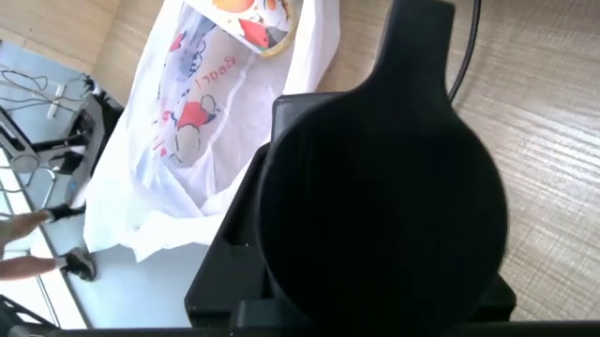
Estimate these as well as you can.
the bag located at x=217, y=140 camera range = 395 mm
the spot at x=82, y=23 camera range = 613 mm
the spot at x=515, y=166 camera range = 225 mm
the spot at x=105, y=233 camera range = 247 mm
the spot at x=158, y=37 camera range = 299 mm
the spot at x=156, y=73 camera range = 301 mm
